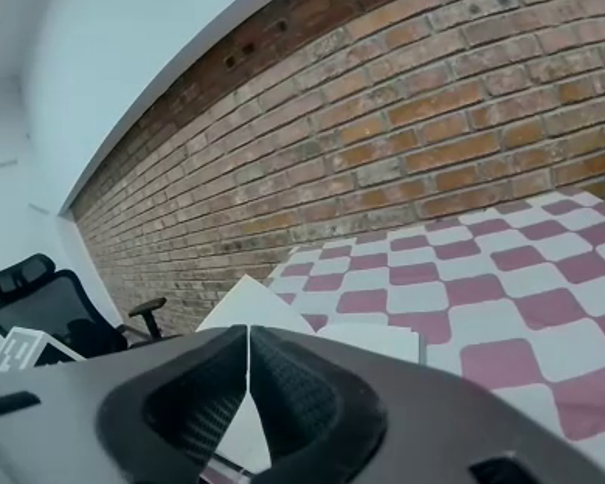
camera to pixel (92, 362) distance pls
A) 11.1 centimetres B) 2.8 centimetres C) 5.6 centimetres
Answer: C)
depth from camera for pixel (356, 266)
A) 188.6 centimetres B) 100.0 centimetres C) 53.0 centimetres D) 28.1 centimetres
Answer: C)
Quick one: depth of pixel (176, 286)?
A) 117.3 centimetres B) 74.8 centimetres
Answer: A)
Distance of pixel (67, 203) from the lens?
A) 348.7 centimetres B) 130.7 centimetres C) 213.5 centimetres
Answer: B)
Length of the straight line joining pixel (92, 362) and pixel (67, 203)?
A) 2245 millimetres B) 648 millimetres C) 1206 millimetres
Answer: A)
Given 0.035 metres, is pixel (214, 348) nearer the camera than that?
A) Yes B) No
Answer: B)
